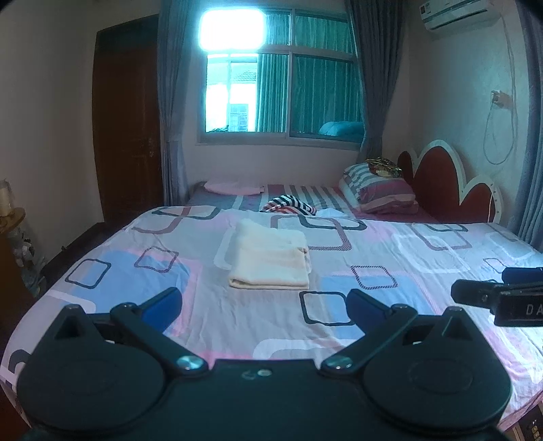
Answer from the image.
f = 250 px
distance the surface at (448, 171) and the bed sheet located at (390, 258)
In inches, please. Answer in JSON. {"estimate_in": 52.9}
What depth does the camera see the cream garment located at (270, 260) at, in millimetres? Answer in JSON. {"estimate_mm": 592}
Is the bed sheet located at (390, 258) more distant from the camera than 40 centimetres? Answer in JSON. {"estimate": true}
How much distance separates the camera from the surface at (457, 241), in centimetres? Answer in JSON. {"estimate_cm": 78.4}
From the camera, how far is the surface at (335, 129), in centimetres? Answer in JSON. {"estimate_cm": 231.5}
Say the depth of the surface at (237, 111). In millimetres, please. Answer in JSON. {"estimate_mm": 2287}
